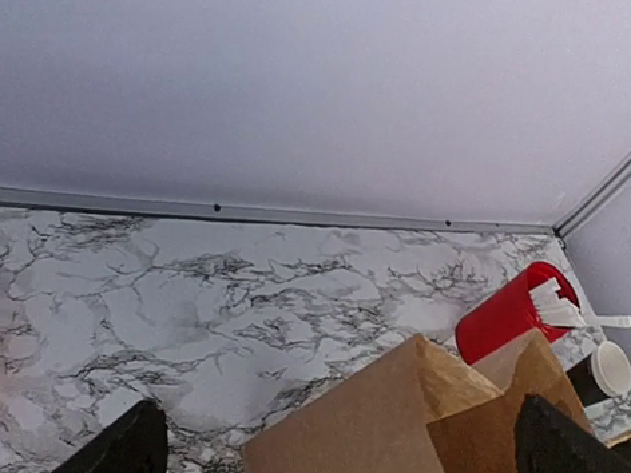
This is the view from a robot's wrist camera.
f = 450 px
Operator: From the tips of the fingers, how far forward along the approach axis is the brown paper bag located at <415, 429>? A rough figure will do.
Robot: 6 cm.
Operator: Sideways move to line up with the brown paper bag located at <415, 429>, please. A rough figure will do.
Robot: Right 4 cm.
